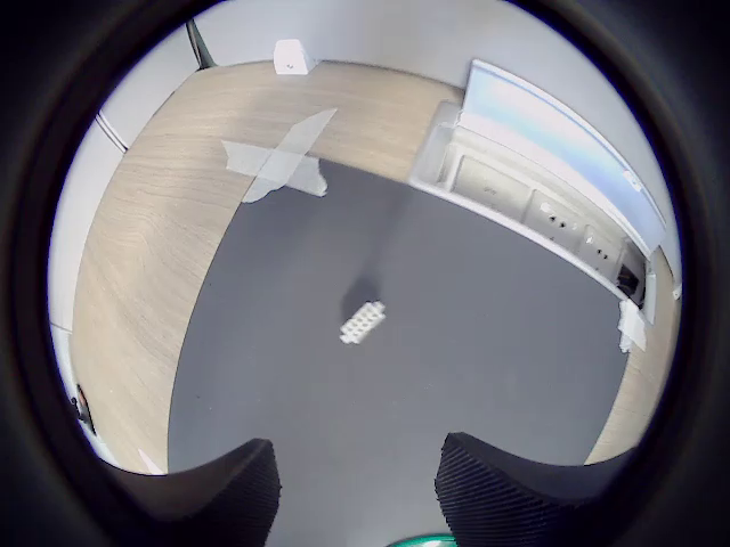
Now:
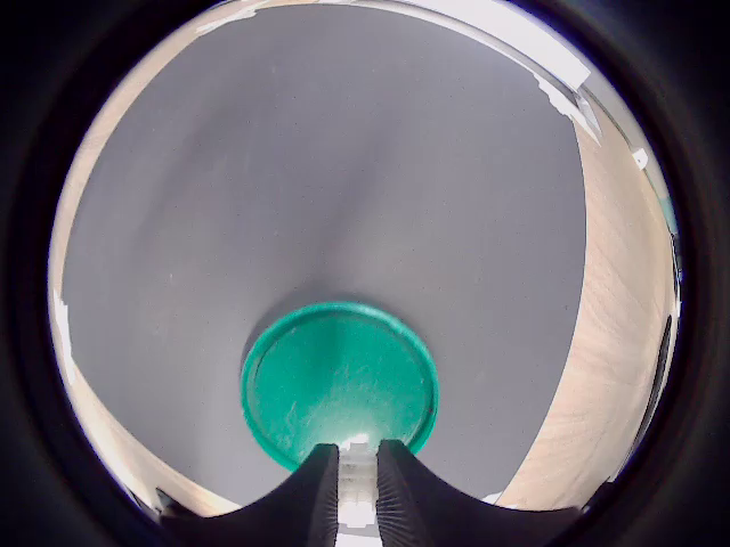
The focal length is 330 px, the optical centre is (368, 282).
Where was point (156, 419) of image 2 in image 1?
out of view
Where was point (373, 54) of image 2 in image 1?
[488, 373]
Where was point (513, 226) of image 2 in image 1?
hidden
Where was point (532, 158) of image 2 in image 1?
[571, 438]
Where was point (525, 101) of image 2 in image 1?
[596, 371]
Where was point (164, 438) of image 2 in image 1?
out of view
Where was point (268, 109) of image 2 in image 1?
[397, 454]
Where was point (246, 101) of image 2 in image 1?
[375, 441]
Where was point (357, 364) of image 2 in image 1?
out of view
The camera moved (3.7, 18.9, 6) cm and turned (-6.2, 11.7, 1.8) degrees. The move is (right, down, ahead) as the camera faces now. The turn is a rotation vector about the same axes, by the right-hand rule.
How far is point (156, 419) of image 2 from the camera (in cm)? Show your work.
Match in image 1: out of view, so can't triangulate
Depth by eye ≈ 11.4 cm
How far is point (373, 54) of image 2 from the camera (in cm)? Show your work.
Match in image 1: (488, 373)
Lens distortion: too large to triangulate
Depth by eye ≈ 15.4 cm
